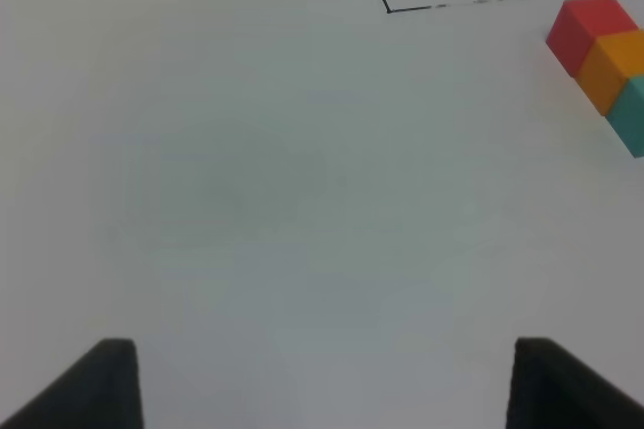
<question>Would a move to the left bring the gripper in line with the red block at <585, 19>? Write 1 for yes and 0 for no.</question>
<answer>0</answer>
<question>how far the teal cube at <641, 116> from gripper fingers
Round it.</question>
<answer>Around 39cm to the teal cube at <641, 116>.</answer>
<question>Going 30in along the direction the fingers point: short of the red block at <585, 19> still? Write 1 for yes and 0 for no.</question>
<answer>0</answer>
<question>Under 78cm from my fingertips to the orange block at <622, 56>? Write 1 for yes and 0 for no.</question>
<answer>1</answer>
